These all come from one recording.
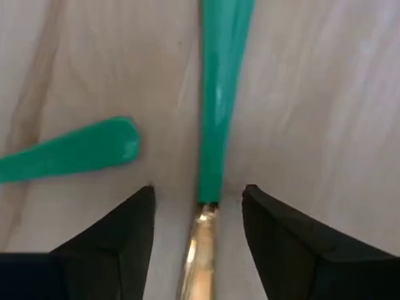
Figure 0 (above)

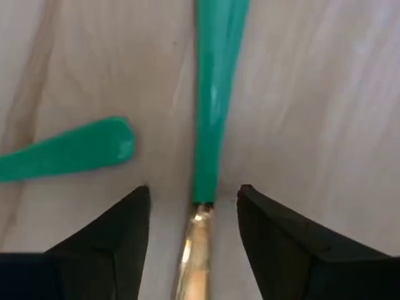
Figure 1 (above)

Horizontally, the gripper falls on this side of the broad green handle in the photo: right
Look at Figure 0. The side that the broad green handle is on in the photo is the left.
